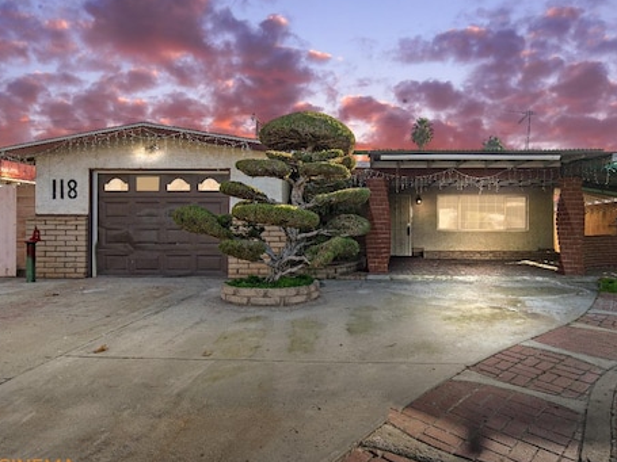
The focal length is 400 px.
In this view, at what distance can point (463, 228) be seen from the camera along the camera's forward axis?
14173mm

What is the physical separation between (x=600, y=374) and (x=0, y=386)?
17.0 feet

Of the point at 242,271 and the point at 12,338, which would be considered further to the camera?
the point at 242,271

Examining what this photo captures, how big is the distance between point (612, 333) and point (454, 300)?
7.89 ft

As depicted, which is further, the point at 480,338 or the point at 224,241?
the point at 224,241

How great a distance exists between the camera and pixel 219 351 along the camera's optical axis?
4393mm

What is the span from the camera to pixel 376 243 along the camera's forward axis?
998cm

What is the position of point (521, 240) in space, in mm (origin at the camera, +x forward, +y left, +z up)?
(13780, -7809, -351)

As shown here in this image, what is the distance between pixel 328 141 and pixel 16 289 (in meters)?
6.92

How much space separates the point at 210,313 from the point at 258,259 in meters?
1.41

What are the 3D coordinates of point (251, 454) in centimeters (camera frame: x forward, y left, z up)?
(244, 32, -130)

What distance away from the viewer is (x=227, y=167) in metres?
9.72

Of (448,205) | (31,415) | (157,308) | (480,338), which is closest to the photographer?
(31,415)

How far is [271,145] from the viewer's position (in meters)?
7.41

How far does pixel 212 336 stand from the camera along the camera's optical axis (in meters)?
4.98

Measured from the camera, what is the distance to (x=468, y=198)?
14046 millimetres

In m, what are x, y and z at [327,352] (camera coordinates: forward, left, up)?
(4.20, -0.22, -1.27)

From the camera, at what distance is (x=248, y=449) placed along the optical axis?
2.49 m

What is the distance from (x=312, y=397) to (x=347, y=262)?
709 cm

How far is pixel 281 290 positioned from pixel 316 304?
63 cm

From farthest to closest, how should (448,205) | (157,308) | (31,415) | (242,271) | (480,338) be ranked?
1. (448,205)
2. (242,271)
3. (157,308)
4. (480,338)
5. (31,415)

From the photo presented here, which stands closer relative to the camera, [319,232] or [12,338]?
[12,338]

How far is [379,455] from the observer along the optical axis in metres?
2.36
